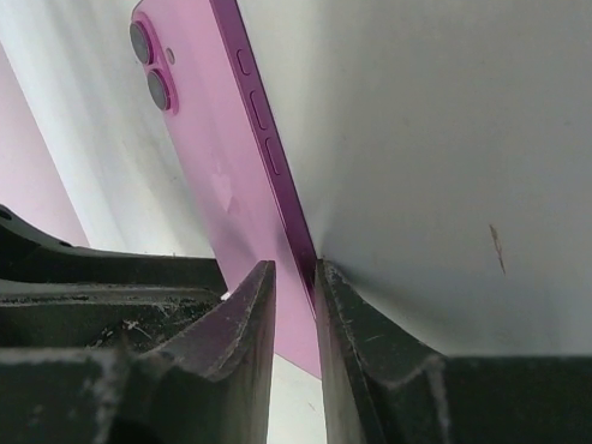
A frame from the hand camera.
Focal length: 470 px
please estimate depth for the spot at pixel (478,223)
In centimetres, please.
10.6

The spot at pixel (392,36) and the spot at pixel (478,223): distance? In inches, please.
1.8

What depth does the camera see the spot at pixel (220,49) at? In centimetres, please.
14.0

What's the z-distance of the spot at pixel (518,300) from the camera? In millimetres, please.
106

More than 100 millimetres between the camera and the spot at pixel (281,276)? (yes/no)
yes

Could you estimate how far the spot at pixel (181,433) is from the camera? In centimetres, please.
4.4

